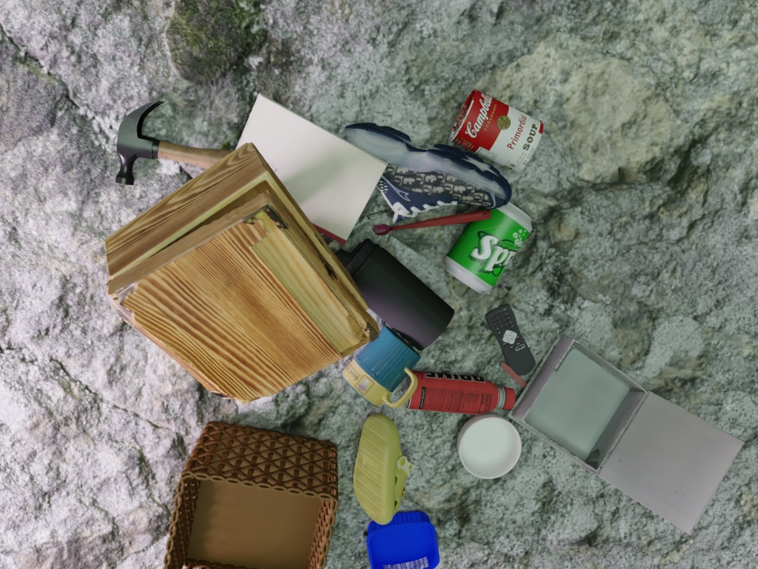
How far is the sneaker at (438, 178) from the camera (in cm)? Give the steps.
Opposite edges: (344, 138), (511, 188)
Actual span across the view: about 26.4 cm
Apparent span = sqrt((511 - 344)^2 + (188 - 138)^2) = 174 px
Focal length: about 720 px
Distance from the camera = focal length * actual span / apparent span = 720 * 26.4 / 174 = 109.2 cm
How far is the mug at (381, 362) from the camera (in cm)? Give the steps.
Opposite edges: (403, 338), (356, 392)
Actual span across the view: about 11.3 cm
Apparent span = sqrt((403 - 356)^2 + (392 - 338)^2) = 72 px
Distance from the camera = focal length * actual span / apparent span = 720 * 11.3 / 72 = 113.0 cm
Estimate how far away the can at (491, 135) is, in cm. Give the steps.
Opposite edges: (459, 113), (535, 150)
Actual span across the view: about 13.0 cm
Apparent span = sqrt((535 - 459)^2 + (150 - 113)^2) = 85 px
Distance from the camera = focal length * actual span / apparent span = 720 * 13.0 / 85 = 110.1 cm
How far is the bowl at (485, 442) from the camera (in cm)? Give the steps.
Opposite edges: (489, 413), (489, 479)
Actual span across the view: about 10.9 cm
Apparent span = 479 - 413 = 66 px
Distance from the camera = focal length * actual span / apparent span = 720 * 10.9 / 66 = 118.9 cm
